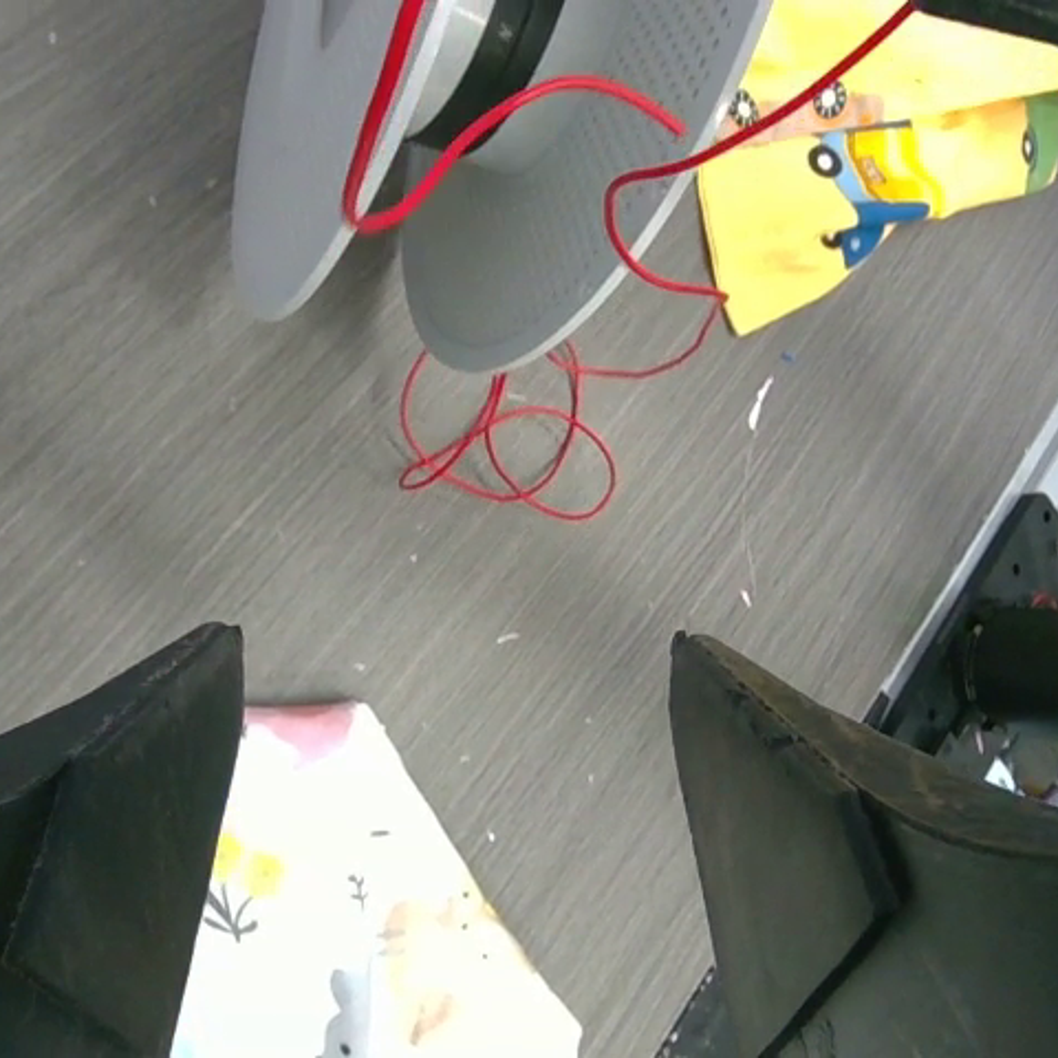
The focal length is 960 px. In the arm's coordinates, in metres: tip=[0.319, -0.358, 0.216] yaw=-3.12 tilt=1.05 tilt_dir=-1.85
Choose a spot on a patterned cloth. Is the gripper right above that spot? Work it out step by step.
Patterned cloth: pixel (362, 964)
Spot straight below the gripper: (202, 642)
Gap right in the picture ≈ 0.045 m
Gap up in the picture ≈ -0.102 m
Picture right, in the arm's axes = (cos(yaw), sin(yaw)) = (cos(-3.12), sin(-3.12)) = (-1.000, -0.022)
Picture up, in the arm's axes = (-sin(yaw), cos(yaw)) = (0.022, -1.000)
Move = gap right × picture right + gap up × picture up = 0.045 × (-1.000, -0.022) + (-0.102) × (0.022, -1.000) = (-0.047, 0.101) m
New position = tip + move = (0.319, -0.358) + (-0.047, 0.101) = (0.272, -0.257) m
Distance to move = √((-0.047)² + 0.101²) = 0.111 m
Lined up (within 0.02 m)? 0.111 ≥ 0.02, so no
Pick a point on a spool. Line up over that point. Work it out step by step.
Spool: pixel (512, 263)
Spot straight below the gripper: (202, 642)
Gap right in the picture ≈ 0.058 m
Gap up in the picture ≈ 0.103 m
Picture right, in the arm's axes = (cos(yaw), sin(yaw)) = (cos(-3.12), sin(-3.12)) = (-1.000, -0.022)
Picture up, in the arm's axes = (-sin(yaw), cos(yaw)) = (0.022, -1.000)
Move = gap right × picture right + gap up × picture up = 0.058 × (-1.000, -0.022) + 0.103 × (0.022, -1.000) = (-0.056, -0.104) m
New position = tip + move = (0.319, -0.358) + (-0.056, -0.104) = (0.263, -0.462) m
Distance to move = √((-0.056)² + (-0.104)²) = 0.118 m
Lined up already (within 0.02 m)? 0.118 ≥ 0.02, so no
